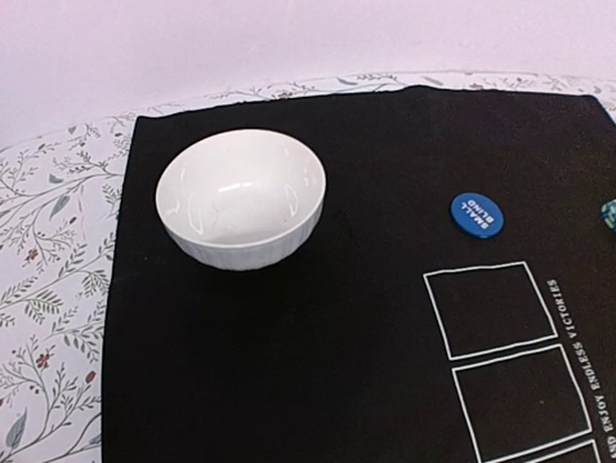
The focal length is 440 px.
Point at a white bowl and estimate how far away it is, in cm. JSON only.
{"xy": [240, 195], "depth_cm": 34.2}
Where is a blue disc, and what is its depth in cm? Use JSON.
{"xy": [474, 212], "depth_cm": 35.1}
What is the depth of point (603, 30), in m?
0.417
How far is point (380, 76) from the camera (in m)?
0.468
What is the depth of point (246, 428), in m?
0.271
